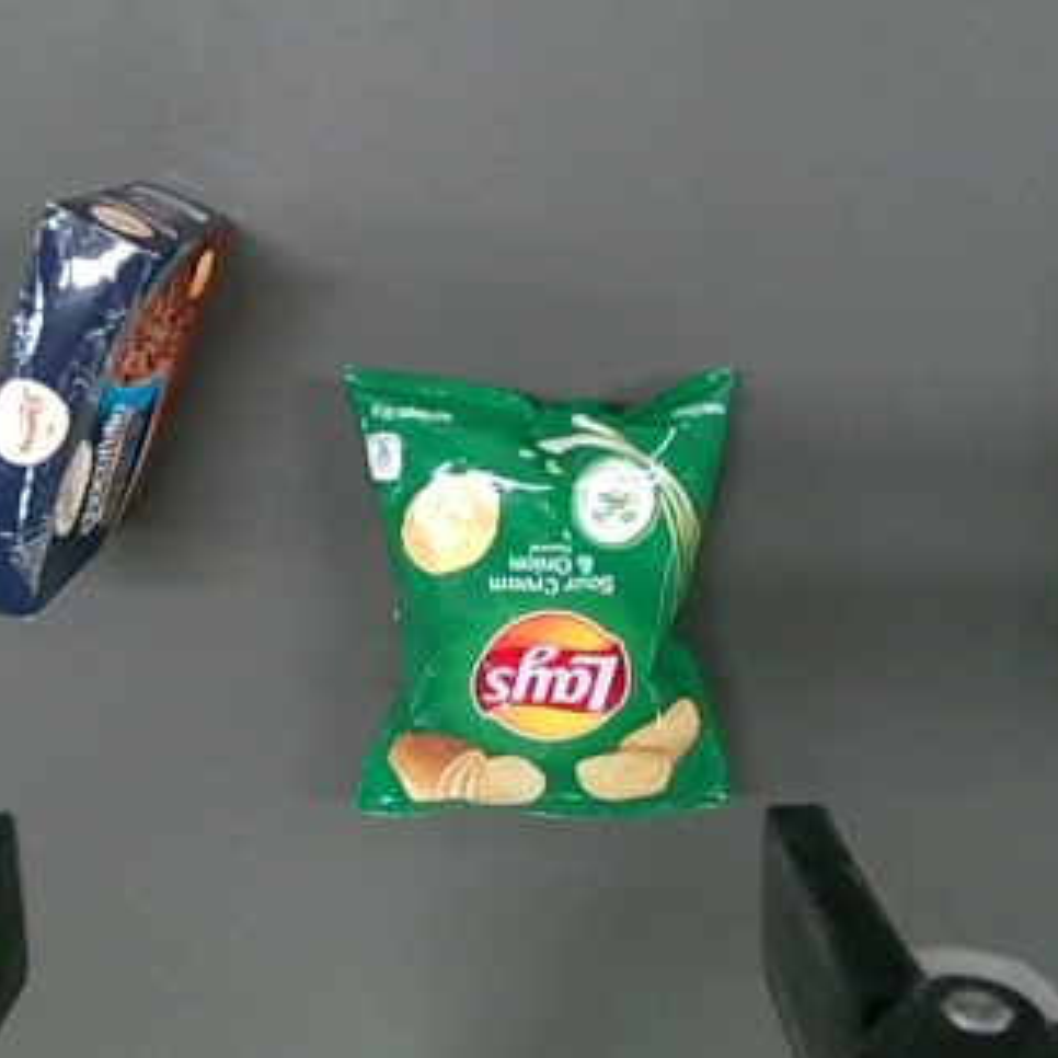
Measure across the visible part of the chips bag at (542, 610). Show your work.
Actual span ≈ 17.6 cm
Endpoints: (542, 402), (542, 813)
Span in pixels = 813 - 402 = 411 px
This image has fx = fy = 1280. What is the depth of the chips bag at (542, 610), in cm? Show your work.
Depth = focal length · actual span / span in pixels = 1280 · 17.6 / 411 = 54.8 cm
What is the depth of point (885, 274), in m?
0.544
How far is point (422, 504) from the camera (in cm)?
51.9
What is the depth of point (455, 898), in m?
0.615
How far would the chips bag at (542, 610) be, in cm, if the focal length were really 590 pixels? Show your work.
Depth = focal length · actual span / span in pixels = 590 · 17.6 / 411 = 25.3 cm
